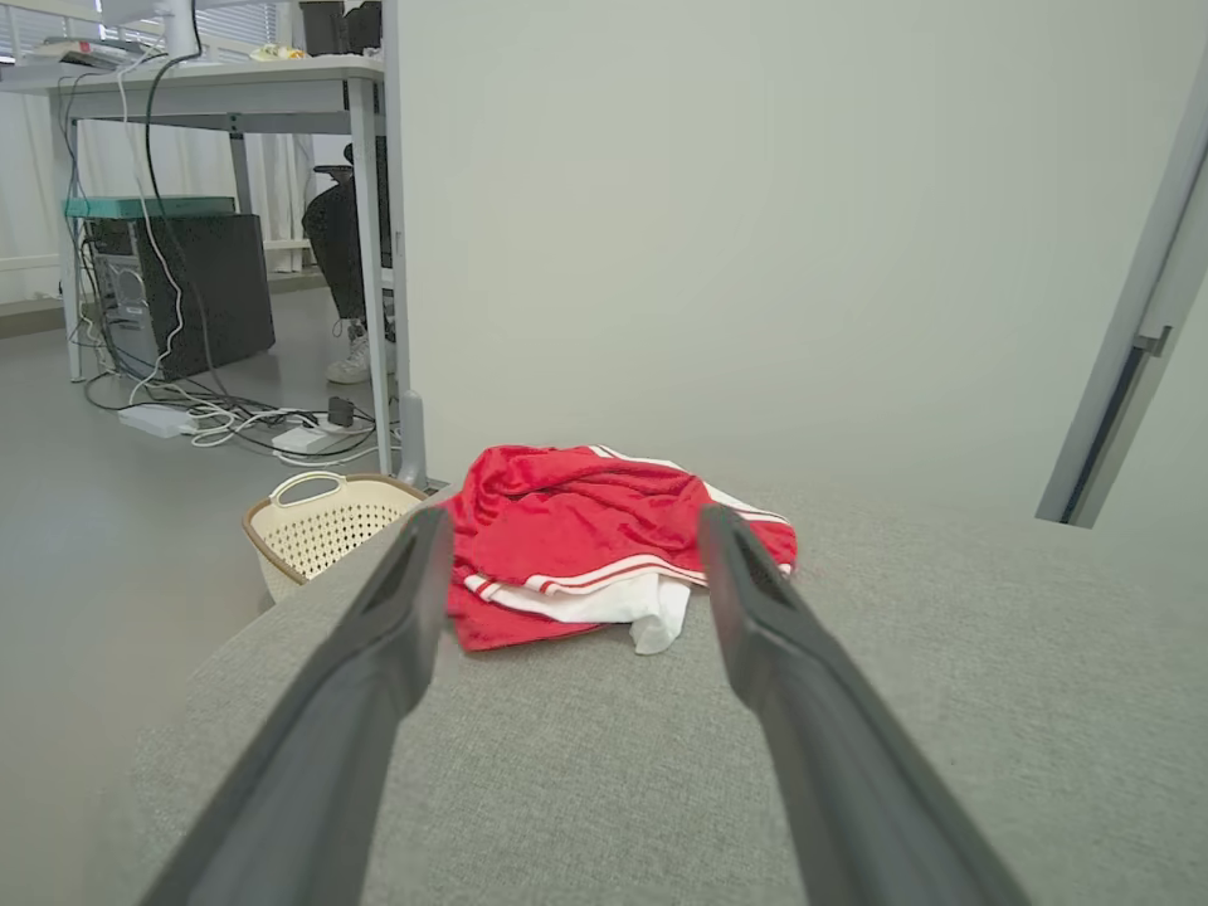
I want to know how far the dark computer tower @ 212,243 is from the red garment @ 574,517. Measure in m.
1.94
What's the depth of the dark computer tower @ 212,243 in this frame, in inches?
71
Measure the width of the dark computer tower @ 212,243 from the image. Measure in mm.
500
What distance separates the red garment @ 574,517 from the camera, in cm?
38
